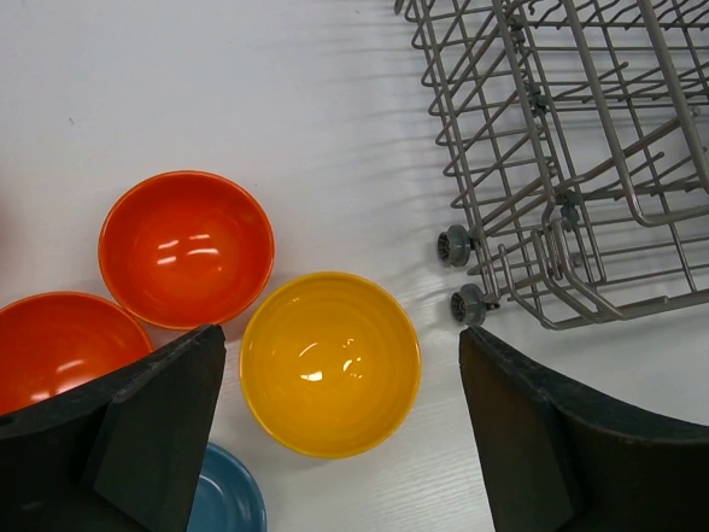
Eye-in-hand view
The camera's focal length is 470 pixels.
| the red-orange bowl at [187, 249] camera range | 34 cm. |
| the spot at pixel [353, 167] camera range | 41 cm. |
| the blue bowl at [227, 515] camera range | 31 cm. |
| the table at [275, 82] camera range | 42 cm. |
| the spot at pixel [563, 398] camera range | 8 cm. |
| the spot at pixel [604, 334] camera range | 42 cm. |
